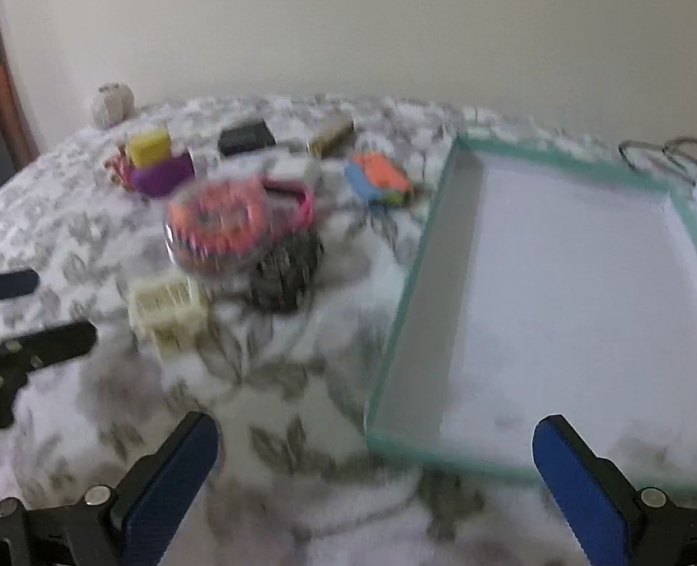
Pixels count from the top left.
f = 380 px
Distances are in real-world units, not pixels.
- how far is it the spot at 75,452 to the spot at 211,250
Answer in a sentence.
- That's roughly 5.9 inches.
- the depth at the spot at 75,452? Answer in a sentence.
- It's 6.6 inches away.
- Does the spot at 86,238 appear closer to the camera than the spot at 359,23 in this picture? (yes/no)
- yes
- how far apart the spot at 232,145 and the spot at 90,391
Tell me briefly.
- Best guess: 10.7 inches.
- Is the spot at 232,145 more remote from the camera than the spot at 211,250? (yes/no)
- yes
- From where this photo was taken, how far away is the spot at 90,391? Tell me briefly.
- Close to 7.8 inches.
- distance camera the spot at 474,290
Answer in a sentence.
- I'd estimate 8.9 inches.
